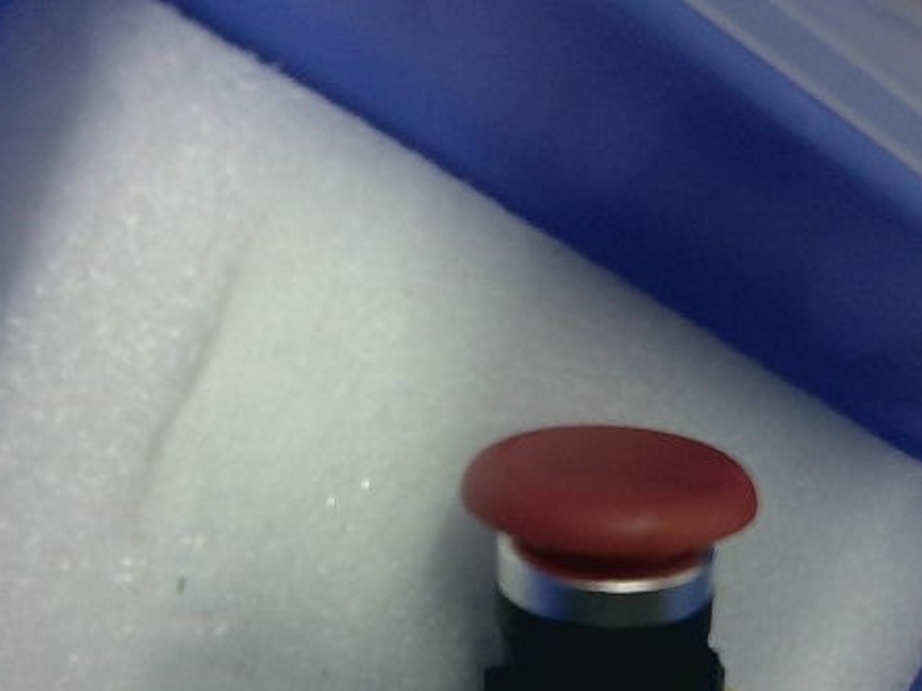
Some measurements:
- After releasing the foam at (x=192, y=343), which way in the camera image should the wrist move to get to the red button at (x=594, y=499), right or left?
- right
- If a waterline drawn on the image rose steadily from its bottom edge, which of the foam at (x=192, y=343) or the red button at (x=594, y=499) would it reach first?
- the red button
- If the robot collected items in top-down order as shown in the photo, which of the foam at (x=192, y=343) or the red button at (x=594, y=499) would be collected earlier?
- the foam
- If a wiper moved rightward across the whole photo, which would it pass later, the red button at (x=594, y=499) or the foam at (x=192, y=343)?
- the red button
